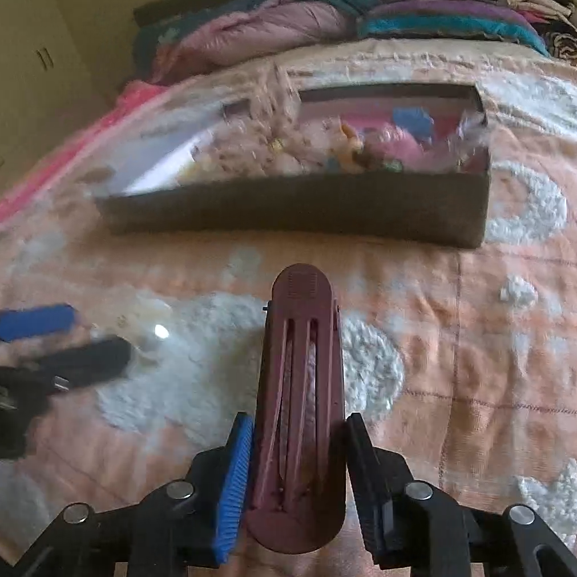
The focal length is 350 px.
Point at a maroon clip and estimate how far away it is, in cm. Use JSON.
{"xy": [299, 396], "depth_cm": 11.5}
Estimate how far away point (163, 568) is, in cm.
5.0
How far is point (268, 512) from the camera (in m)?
0.10
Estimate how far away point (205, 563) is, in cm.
6.0
